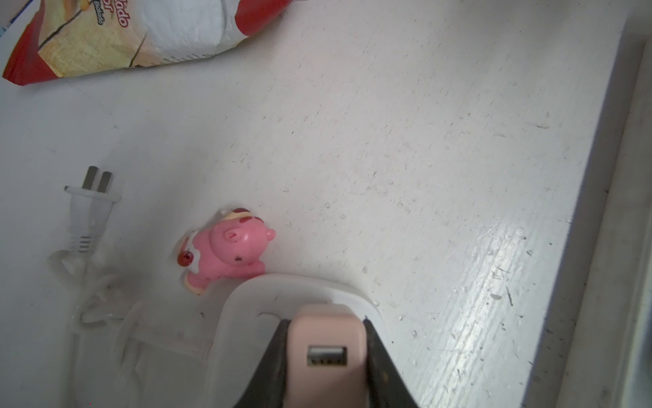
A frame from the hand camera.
need distance the white socket block at pixel <247, 307> to the pale pink plug at pixel <326, 356>
(Unit: mm)
Estimated: 77mm.

need distance the pink bear toy at pixel <229, 247> to the point at <184, 276>
(Unit: mm)
Estimated: 62mm.

need distance the point at <444, 393> to the point at <367, 248>
(Unit: mm)
Estimated: 94mm.

need distance the point at <492, 16> to the point at <188, 250>
(Unit: mm)
Estimated: 288mm.

need distance the point at <303, 26> to the point at <61, 165>
(Unit: mm)
Estimated: 233mm.

Which of these two is further from the camera: the pink bear toy at pixel <229, 247>, the pale pink plug at pixel <326, 356>?
It would be the pink bear toy.

Need depth of the white socket block at pixel <247, 307> from the camera. (Unit: mm)
Roughly 133mm.

